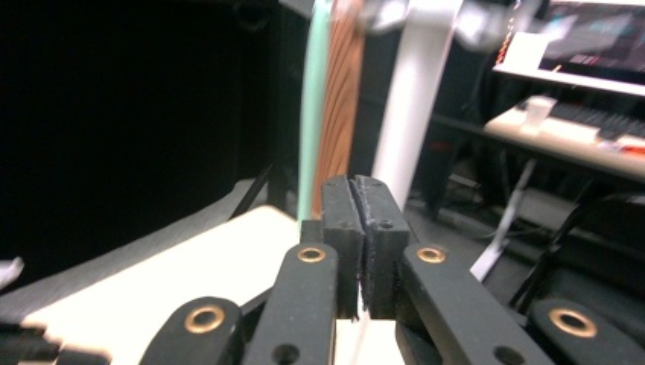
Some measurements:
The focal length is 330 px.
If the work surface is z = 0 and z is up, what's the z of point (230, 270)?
Its height is 0 inches.
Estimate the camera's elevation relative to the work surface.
The camera is at 16 inches.
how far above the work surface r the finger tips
The tips are 14 inches up.
